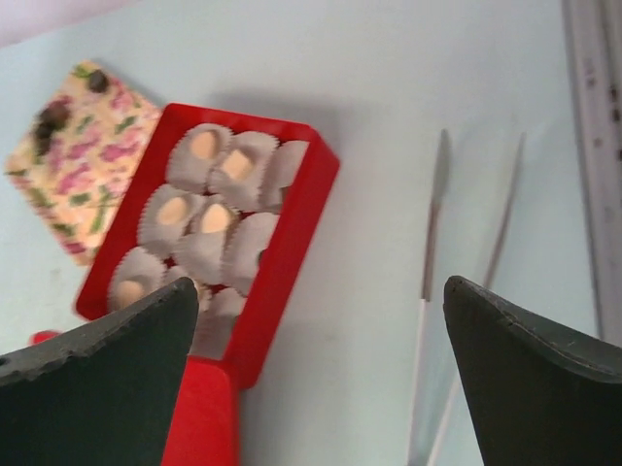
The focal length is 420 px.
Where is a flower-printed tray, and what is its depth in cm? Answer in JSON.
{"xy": [72, 182], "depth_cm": 57.6}
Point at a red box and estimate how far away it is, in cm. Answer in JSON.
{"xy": [240, 364], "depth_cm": 36.1}
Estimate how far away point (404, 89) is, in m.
0.422
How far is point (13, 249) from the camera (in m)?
0.593
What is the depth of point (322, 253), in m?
0.405
